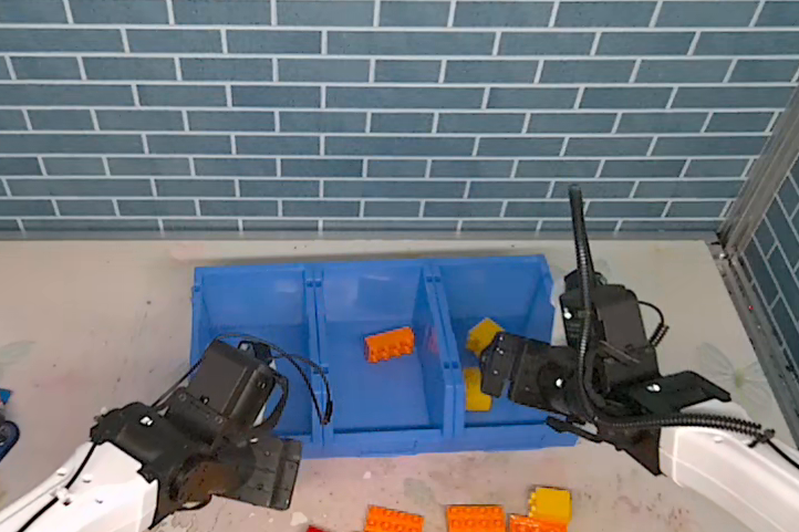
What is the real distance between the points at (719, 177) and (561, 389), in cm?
62.8
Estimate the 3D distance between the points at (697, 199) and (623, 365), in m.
0.67
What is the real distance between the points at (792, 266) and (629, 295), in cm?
61.8
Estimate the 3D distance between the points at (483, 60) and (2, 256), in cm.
75.6
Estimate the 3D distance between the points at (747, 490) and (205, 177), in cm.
85.3
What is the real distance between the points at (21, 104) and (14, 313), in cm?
29.0
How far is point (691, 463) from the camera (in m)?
0.61
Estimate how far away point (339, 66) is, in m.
1.05
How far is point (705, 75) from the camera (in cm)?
107.1
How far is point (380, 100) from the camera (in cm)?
109.2
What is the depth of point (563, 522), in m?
0.94
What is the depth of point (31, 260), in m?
1.24
